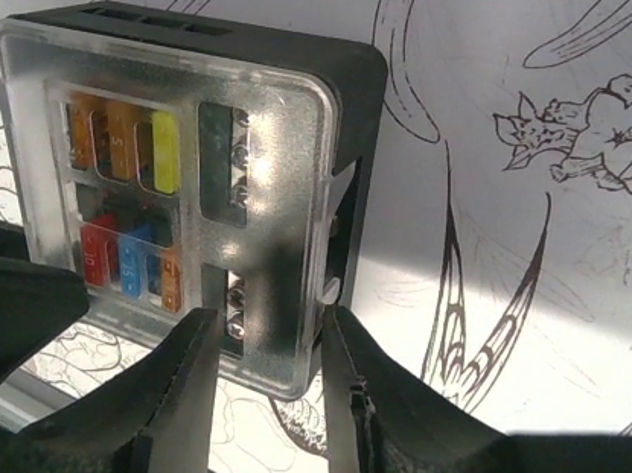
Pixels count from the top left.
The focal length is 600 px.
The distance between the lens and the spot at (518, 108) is 13.5 cm.
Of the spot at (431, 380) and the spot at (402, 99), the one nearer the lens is the spot at (402, 99).
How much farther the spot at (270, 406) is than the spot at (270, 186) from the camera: 8.3 cm.
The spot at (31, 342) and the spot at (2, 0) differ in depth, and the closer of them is the spot at (31, 342).
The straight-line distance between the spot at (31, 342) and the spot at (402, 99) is 11.1 cm.
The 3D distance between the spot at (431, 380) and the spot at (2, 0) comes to 17.3 cm.
